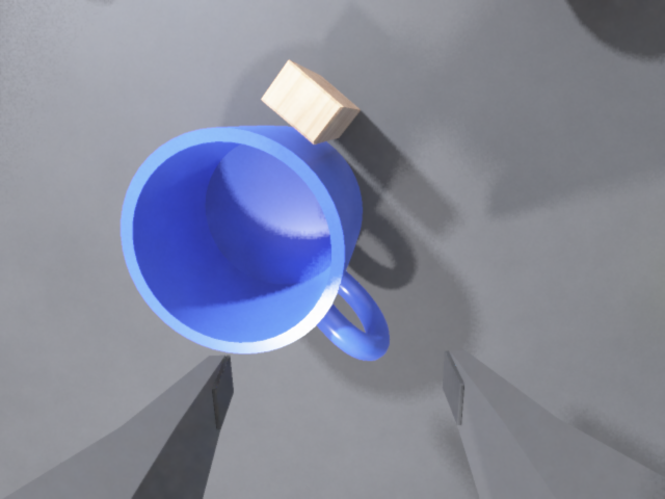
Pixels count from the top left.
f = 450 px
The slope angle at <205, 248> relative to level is 89°.
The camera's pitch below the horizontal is 71°.
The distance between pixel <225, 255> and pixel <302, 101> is 98 millimetres.
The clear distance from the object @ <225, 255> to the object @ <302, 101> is 4 millimetres.
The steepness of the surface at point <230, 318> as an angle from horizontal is 90°.
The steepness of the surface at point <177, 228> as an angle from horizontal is 90°.
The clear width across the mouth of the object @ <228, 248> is 70 millimetres.
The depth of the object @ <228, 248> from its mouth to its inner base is 59 millimetres.
